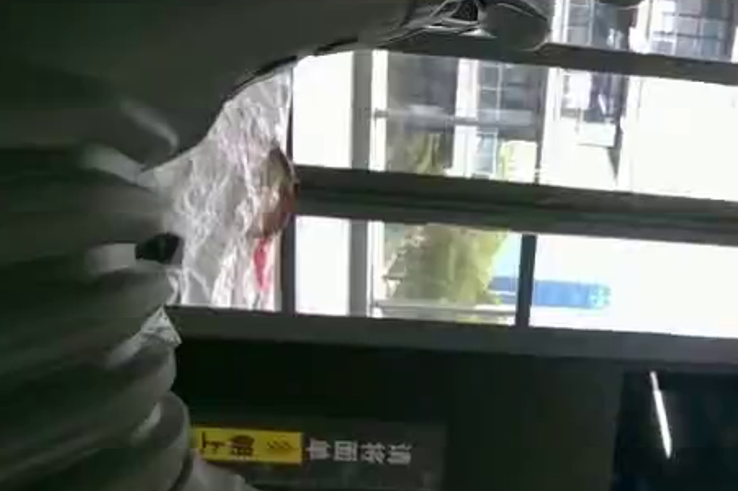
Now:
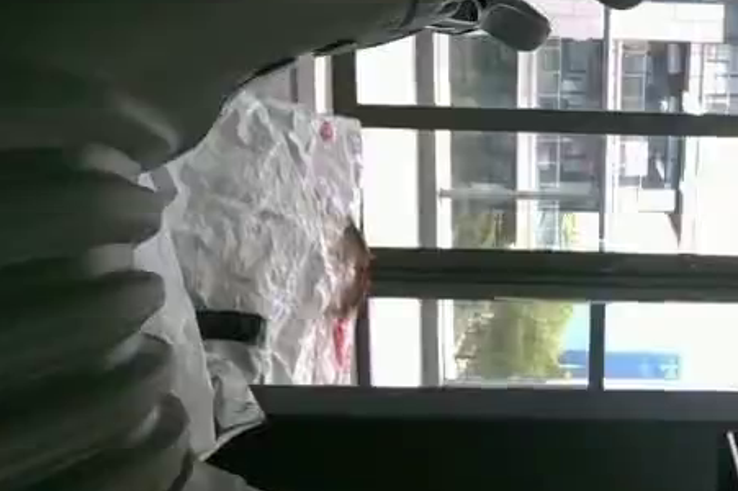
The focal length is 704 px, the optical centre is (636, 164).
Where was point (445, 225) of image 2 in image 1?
[379, 145]
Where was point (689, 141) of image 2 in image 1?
[633, 79]
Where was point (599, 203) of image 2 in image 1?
[539, 133]
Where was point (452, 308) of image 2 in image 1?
[383, 230]
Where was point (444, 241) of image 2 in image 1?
[377, 162]
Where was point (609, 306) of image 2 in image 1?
[541, 238]
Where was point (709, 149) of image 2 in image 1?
[652, 88]
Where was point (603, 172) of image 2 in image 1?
[544, 102]
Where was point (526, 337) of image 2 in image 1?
[457, 262]
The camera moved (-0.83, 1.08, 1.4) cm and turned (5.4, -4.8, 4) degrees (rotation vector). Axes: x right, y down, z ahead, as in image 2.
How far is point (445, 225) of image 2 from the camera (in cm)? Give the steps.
In image 1: (379, 145)
Lens distortion: small
With the camera's turn undone = (379, 145) rotated by (-5.4, 4.8, -4) degrees = (445, 227)
Disparity in y = 227 - 225 = 2 px, too small to triangulate
Depth ≈ 233.1 cm
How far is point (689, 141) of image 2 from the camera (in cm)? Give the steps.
In image 1: (633, 79)
Lens distortion: small
With the camera's turn undone = (633, 79) rotated by (-5.4, 4.8, -4) degrees = (688, 144)
Disparity in y = 144 - 141 = 3 px, too small to triangulate
Depth ≈ 221.4 cm
